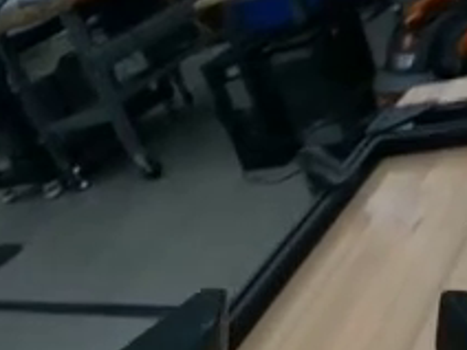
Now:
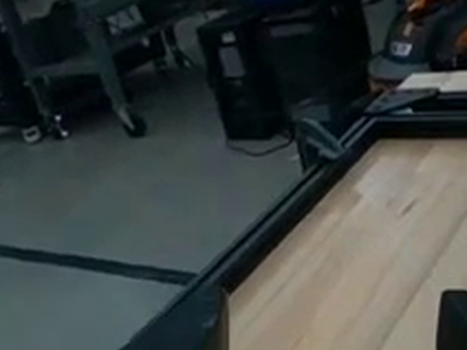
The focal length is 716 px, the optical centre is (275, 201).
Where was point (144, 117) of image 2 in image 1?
[160, 159]
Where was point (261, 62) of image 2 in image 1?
[267, 91]
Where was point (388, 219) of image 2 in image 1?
[399, 237]
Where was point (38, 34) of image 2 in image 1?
[47, 90]
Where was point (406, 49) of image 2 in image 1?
[408, 61]
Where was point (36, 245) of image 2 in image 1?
[67, 298]
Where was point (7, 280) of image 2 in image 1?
[43, 336]
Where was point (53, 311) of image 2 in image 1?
out of view
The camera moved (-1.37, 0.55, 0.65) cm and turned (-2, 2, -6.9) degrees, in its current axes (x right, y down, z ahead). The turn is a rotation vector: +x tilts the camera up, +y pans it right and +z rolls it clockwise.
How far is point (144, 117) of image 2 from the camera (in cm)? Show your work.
Same point in image 1: (160, 159)
Lens distortion: small
With the camera's turn undone = (160, 159) rotated by (2, -2, 6.9) degrees = (141, 118)
Shift in x = 141 - 144 = -3 px, too small to triangulate
Estimated depth ~ 384.6 cm
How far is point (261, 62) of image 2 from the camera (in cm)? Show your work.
Same point in image 1: (267, 91)
Lens distortion: small
With the camera's turn undone = (267, 91) rotated by (2, -2, 6.9) degrees = (257, 64)
Shift in x = 257 - 261 = -4 px, too small to triangulate
Estimated depth ~ 302.6 cm
